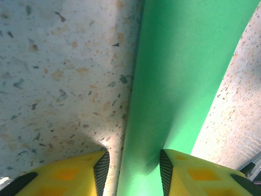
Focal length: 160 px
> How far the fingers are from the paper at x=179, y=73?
54 millimetres.
